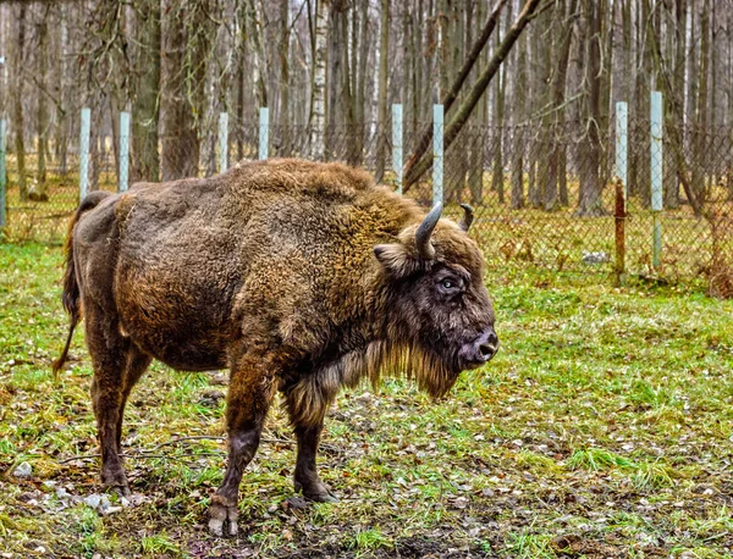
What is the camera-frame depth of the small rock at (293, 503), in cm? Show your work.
Opposite edges: (282, 503), (308, 503)
Physical span across the line of sight ≈ 15.9 cm
Span in the image = 308 - 282 = 26 px
Focal length ≈ 890 px
Distance from the camera = focal length · physical span / span in the image = 890 · 15.9 / 26 = 544.3 cm
